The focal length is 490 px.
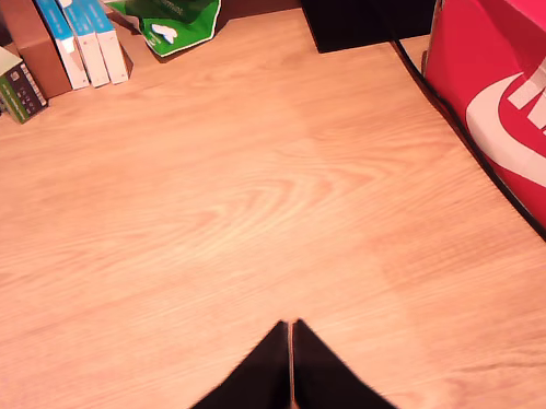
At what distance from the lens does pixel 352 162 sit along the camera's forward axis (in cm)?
38.9

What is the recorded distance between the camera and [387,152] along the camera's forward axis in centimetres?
39.2

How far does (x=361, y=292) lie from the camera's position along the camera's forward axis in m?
0.32

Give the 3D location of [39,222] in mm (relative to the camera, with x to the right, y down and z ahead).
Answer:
(-176, 14, 377)

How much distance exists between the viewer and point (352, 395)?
89mm

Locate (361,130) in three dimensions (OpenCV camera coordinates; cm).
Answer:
(7.3, -6.1, 41.1)

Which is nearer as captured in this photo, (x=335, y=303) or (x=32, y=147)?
(x=335, y=303)

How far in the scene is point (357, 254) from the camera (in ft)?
1.09

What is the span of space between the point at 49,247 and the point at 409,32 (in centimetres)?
37.2

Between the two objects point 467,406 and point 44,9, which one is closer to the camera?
point 467,406

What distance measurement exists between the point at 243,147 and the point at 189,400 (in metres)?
0.21

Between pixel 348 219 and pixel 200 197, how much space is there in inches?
4.47

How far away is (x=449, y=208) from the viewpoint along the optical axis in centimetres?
35.2

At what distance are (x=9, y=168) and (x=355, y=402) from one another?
16.18 inches

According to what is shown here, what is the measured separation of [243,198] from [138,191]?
8.4cm

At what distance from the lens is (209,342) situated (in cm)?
30.2

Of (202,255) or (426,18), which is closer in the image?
(202,255)

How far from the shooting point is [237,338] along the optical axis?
0.30 m

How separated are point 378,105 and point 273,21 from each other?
16.8 cm

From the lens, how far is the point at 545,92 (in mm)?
308

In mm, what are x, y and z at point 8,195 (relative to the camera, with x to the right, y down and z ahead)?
(-210, -7, 398)

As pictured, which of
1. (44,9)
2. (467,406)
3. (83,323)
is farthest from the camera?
(44,9)

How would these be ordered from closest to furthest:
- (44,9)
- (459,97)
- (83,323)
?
(83,323) < (459,97) < (44,9)
